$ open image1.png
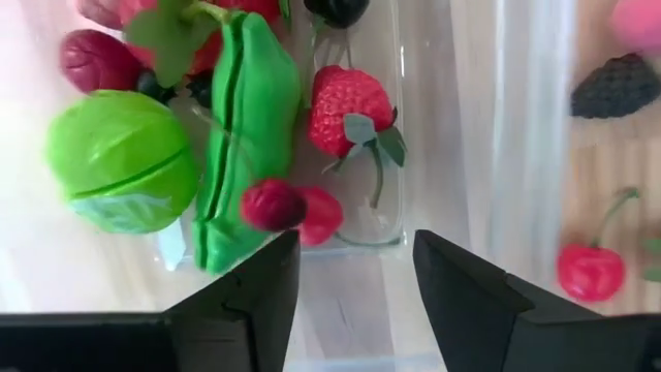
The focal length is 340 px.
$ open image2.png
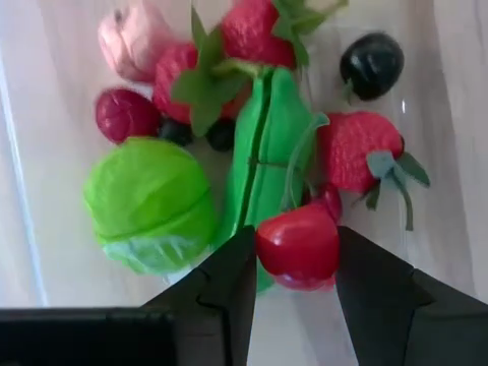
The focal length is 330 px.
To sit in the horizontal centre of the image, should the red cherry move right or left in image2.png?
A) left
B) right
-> B
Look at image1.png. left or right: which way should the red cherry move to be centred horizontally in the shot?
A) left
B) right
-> A
